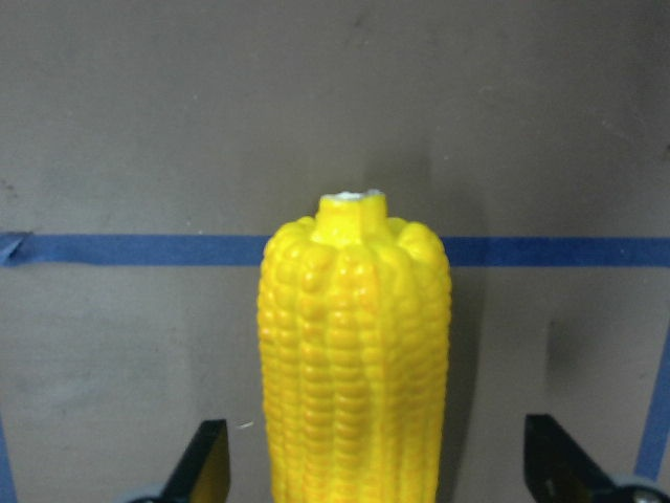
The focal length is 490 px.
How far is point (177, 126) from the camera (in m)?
0.140
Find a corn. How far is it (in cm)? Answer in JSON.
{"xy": [354, 290], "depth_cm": 10.9}
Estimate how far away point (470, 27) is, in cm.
13.5
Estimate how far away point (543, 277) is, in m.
0.158
